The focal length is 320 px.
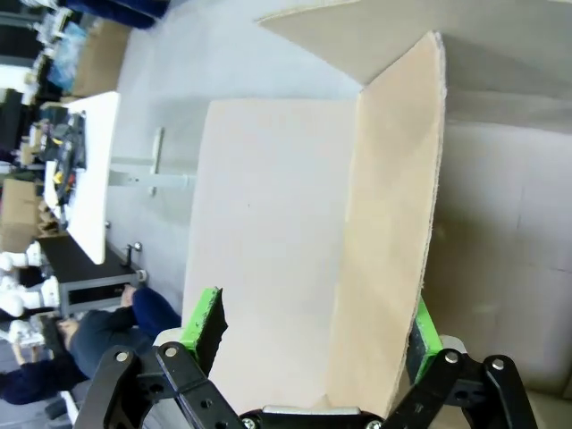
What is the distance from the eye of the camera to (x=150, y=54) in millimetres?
2505

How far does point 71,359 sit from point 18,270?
1423 millimetres

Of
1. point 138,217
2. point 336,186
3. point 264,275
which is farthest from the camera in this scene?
point 138,217

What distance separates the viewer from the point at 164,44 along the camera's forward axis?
2.351 metres

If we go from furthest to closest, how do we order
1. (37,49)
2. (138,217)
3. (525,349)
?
(37,49), (138,217), (525,349)

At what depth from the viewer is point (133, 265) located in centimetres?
255.8

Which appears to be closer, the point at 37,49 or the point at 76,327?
the point at 76,327

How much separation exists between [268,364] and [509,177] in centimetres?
38.2

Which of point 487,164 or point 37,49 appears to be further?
point 37,49

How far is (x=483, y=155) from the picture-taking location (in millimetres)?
259

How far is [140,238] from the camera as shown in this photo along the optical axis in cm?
251.8

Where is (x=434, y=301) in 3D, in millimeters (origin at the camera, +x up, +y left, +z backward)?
(-81, -147, -291)

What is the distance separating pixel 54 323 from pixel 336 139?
196.8cm

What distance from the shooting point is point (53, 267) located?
2006mm

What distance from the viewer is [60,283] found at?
1.833 metres

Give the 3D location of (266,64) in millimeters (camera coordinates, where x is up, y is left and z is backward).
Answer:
(834, 106, -1614)

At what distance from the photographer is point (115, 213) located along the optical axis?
2869 mm

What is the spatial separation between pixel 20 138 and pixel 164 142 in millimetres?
3006

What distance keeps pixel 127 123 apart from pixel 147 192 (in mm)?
837

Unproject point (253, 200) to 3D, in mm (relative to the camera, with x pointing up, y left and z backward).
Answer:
(26, 45, -441)

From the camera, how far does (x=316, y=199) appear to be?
0.378 metres

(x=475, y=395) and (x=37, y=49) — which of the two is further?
(x=37, y=49)

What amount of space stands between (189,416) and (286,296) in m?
0.340
